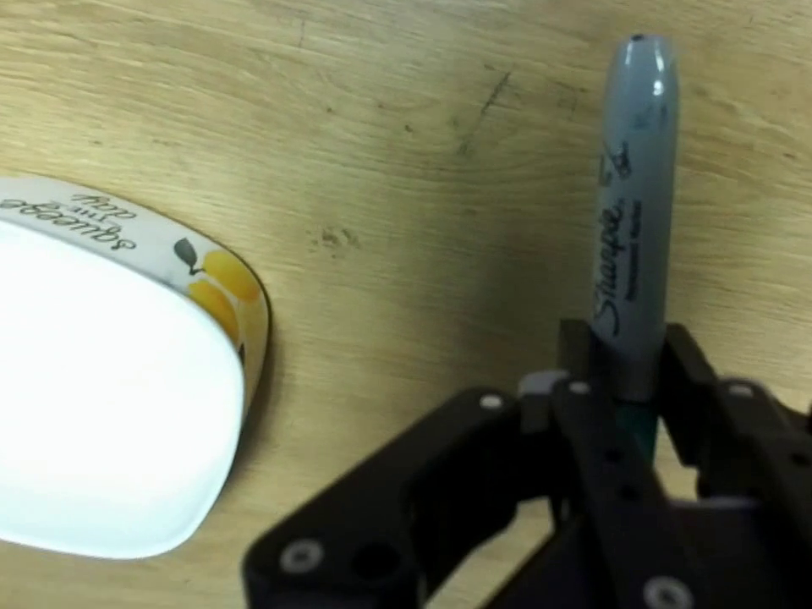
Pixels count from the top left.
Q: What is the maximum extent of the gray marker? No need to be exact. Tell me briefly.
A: I'd say 9 cm.
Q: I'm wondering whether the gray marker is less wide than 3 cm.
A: Yep.
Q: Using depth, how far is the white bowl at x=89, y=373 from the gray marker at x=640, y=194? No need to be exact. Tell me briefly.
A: They're about 33 cm apart.
